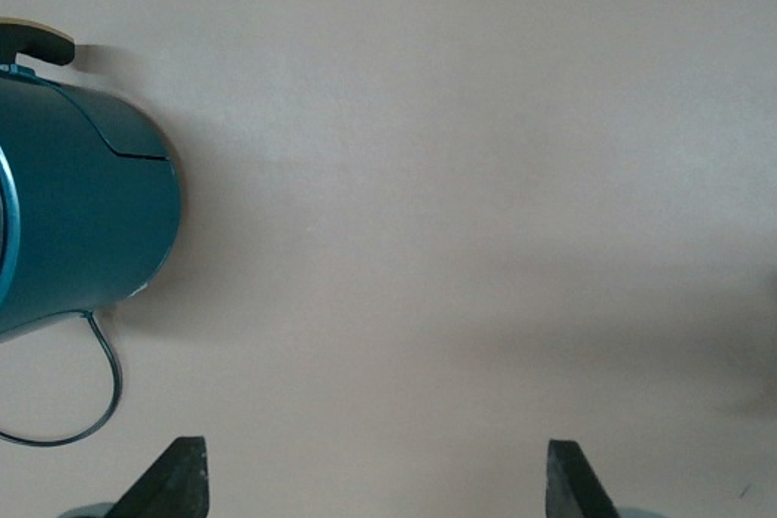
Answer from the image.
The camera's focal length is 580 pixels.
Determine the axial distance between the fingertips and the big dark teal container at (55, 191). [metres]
Around 0.255 m forward.

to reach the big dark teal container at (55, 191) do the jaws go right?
No.

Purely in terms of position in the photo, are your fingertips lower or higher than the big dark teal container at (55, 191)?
The fingertips are lower in the photo.

